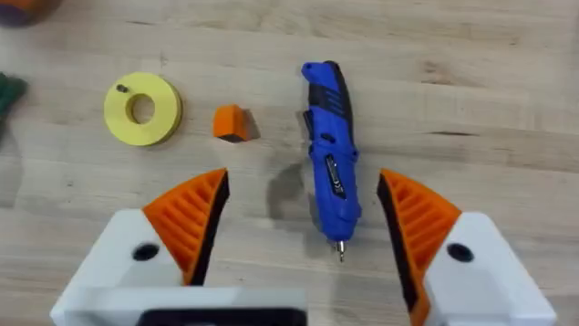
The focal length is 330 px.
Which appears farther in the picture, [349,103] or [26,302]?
[26,302]

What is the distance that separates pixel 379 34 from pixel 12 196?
1.656 feet

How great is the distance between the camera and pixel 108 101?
1.331ft

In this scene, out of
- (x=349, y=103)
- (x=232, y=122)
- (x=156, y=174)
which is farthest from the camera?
(x=156, y=174)

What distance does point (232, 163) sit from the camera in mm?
415

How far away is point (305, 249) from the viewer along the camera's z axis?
0.41 m

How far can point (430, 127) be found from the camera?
0.41m

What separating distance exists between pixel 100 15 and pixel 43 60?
93 mm

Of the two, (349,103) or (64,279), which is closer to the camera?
(349,103)

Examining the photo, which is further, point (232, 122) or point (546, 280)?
point (546, 280)

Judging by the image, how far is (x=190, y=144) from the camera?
0.42 meters

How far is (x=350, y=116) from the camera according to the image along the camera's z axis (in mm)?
381

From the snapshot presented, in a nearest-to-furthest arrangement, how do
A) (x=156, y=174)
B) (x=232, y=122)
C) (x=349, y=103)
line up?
(x=232, y=122)
(x=349, y=103)
(x=156, y=174)

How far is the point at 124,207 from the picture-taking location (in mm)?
420

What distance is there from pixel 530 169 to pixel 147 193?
18.54 inches

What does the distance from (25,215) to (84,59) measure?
21.0 cm

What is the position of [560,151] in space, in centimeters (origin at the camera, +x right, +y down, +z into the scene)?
(32.9, -1.4, 39.9)

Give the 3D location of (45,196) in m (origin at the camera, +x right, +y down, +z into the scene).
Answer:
(-0.308, 0.042, 0.424)

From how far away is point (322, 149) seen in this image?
0.37 metres

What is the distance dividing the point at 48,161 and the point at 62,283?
6.07 inches

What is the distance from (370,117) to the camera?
16.09 inches

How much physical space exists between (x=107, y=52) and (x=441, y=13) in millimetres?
422

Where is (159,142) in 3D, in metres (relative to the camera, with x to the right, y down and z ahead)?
(-0.162, -0.025, 0.416)
